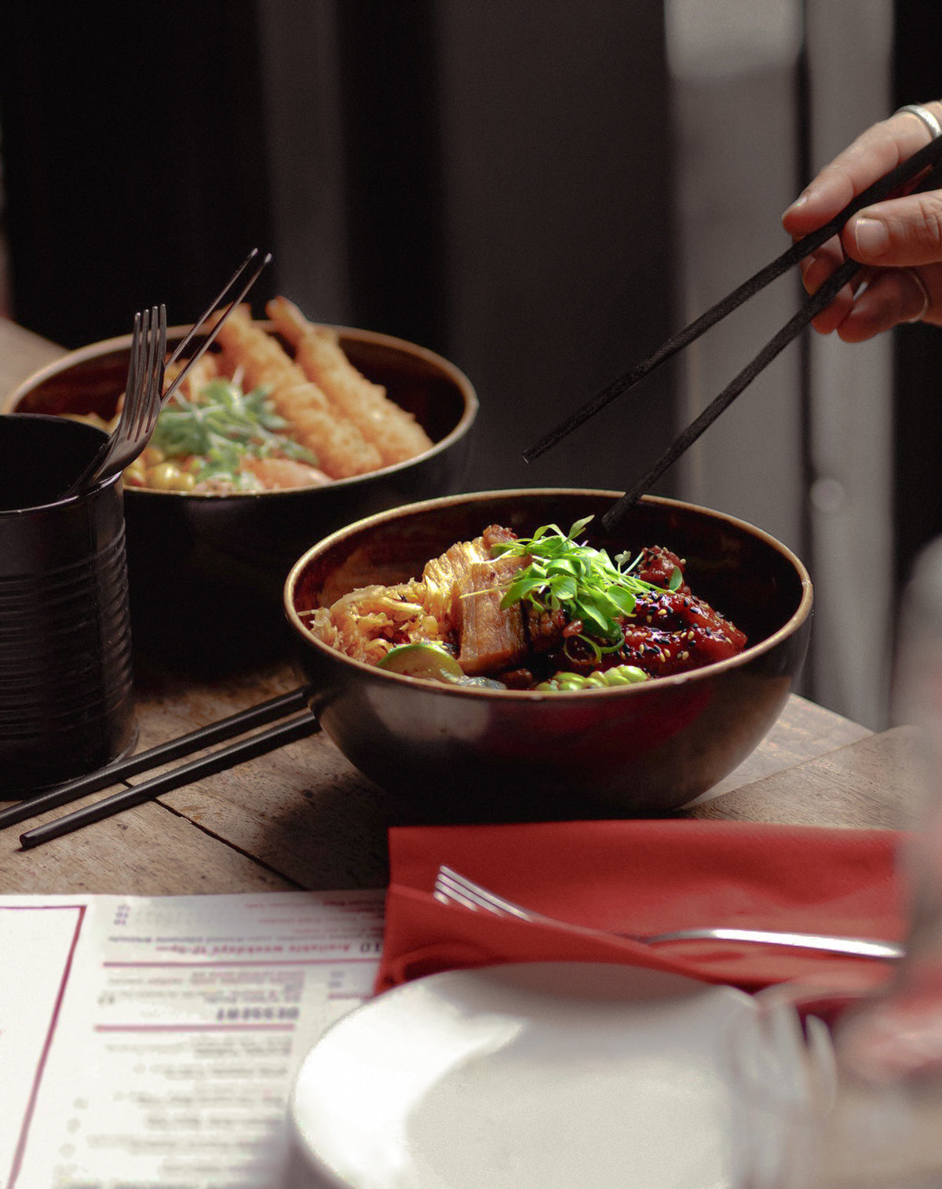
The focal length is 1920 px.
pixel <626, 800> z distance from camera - 65.6 cm
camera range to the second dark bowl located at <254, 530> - 80.8 cm
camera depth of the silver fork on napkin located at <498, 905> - 61.7 cm
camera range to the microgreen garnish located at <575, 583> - 68.6 cm
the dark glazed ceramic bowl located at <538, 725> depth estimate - 62.6 cm
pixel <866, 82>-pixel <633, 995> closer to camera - Pixel <633, 995>
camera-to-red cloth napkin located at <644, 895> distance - 63.6 cm
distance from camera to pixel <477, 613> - 68.7 cm
